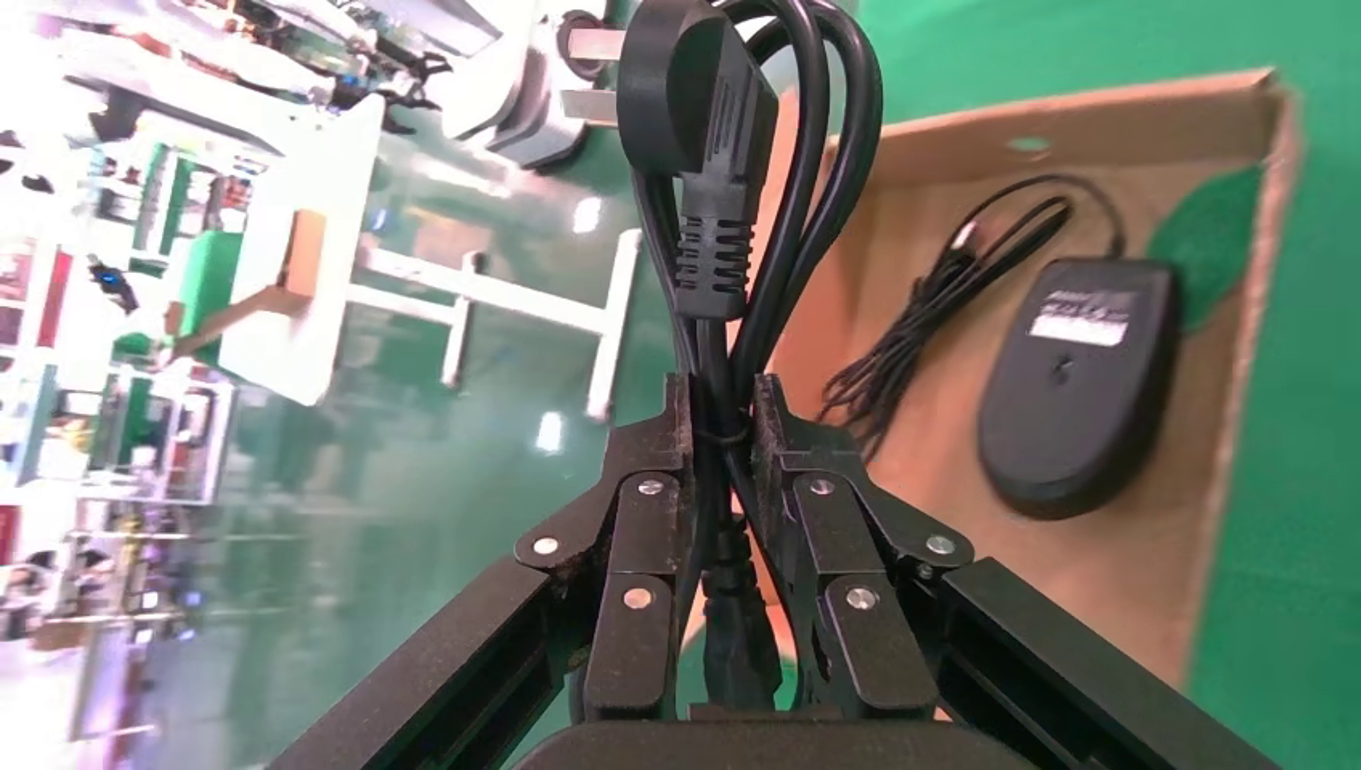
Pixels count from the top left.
wondering how long the mouse is
Give it in millimetres. Tell me briefly.
103 millimeters or so.
